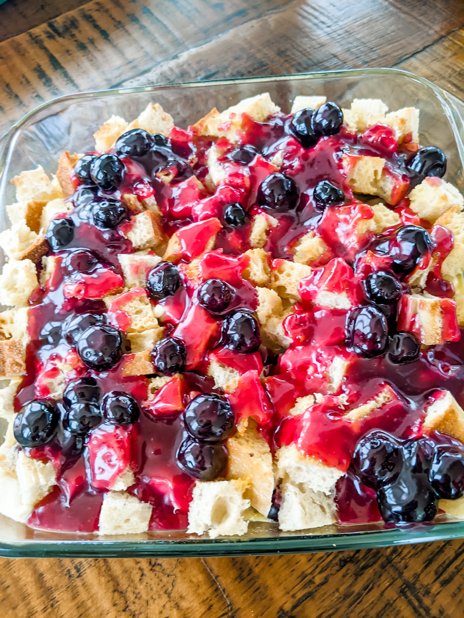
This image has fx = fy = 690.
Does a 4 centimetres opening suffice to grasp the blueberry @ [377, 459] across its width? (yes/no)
yes
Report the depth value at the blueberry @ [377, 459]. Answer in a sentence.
The distance from the camera to the blueberry @ [377, 459] is 25.1 centimetres.
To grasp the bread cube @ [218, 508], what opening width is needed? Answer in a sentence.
The real-world width of the bread cube @ [218, 508] is close to 2.4 centimetres.
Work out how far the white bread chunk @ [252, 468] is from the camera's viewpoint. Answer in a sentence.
The image puts the white bread chunk @ [252, 468] at a depth of 26.1 centimetres.
